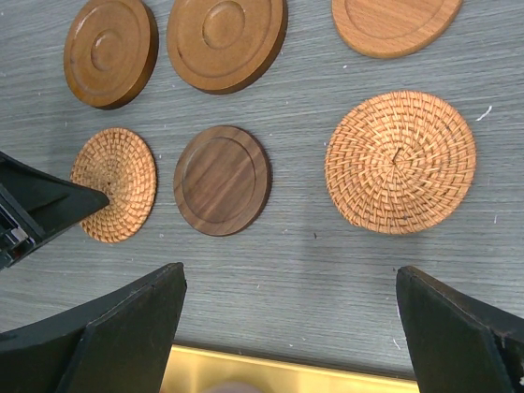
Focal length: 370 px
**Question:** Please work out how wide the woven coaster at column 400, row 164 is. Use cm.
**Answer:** Close to 9.8 cm.

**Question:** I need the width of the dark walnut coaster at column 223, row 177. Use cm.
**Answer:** The dark walnut coaster at column 223, row 177: about 8.7 cm.

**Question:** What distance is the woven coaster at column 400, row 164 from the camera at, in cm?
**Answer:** Its depth is about 24.6 cm.

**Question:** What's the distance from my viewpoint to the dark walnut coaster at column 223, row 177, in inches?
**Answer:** Close to 11.6 in.

